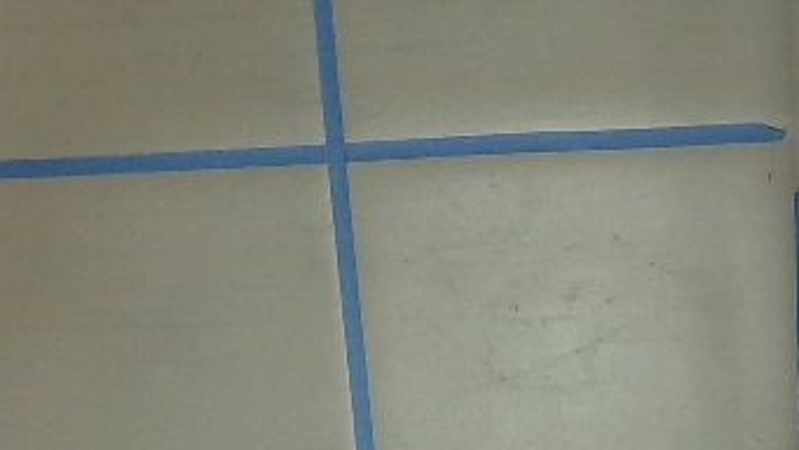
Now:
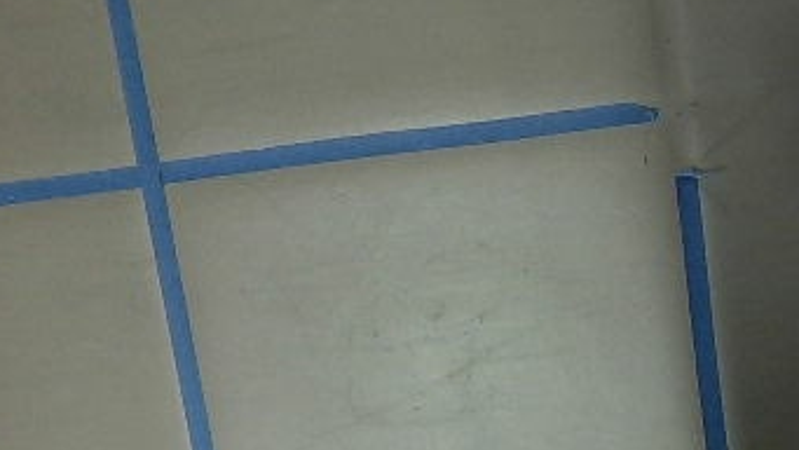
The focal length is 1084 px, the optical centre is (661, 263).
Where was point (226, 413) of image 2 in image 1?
[382, 365]
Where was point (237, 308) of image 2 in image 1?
[400, 275]
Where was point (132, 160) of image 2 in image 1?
[321, 139]
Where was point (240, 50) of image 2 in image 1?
[422, 50]
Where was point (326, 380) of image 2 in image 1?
[471, 345]
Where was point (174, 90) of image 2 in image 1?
[363, 81]
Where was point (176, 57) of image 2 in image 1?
[367, 52]
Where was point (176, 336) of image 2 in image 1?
[346, 294]
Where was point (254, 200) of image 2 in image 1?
[423, 182]
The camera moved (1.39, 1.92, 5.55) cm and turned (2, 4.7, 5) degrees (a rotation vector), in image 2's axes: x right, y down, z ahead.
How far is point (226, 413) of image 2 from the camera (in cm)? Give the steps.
Match in image 1: (382, 365)
Lens distortion: small
With the camera's turn undone = (382, 365) rotated by (-2, -4.7, -5) degrees = (296, 435)
Parallax in x = 296 - 226 = 70 px
Pixels from centre = 296 - 661 = -365 px
Depth = (focal length * move right - pixels from centre * move ahead) / parallax = (1084 * 1.39 - (-365) * 5.55) / 70 = (1506.76 - (-2025.75)) / 70 = 3532.51 / 70 = 50.5 cm
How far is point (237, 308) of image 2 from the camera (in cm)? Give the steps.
Match in image 1: (400, 275)
Lens distortion: small
With the camera's turn undone = (400, 275) rotated by (-2, -4.7, -5) degrees = (307, 341)
Parallax in x = 307 - 237 = 70 px
Pixels from centre = 307 - 661 = -354 px
Depth = (focal length * move right - pixels from centre * move ahead) / parallax = (1084 * 1.39 - (-354) * 5.55) / 70 = (1506.76 - (-1964.7)) / 70 = 3471.46 / 70 = 49.6 cm
